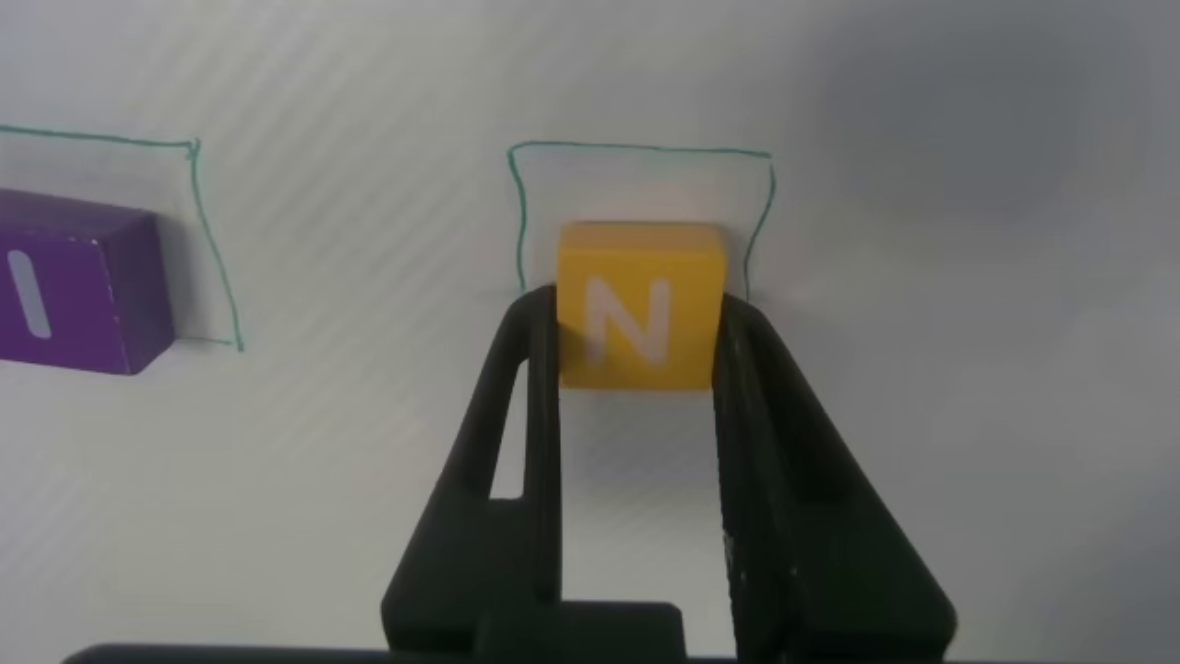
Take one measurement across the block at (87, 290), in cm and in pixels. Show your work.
Physical size ≈ 3.2 cm
Edge pixels: (87, 201), (87, 369)
Apparent size = 369 − 201 = 168 px
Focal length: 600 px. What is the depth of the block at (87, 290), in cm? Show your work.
Depth = focal length × physical size ÷ apparent size = 600 × 3.2 ÷ 168 = 11.4 cm
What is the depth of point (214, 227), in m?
0.117
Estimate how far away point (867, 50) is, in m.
0.104
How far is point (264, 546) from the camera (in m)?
0.158
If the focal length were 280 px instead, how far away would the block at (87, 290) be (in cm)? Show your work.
Depth = focal length × physical size ÷ apparent size = 280 × 3.2 ÷ 168 = 5.3 cm
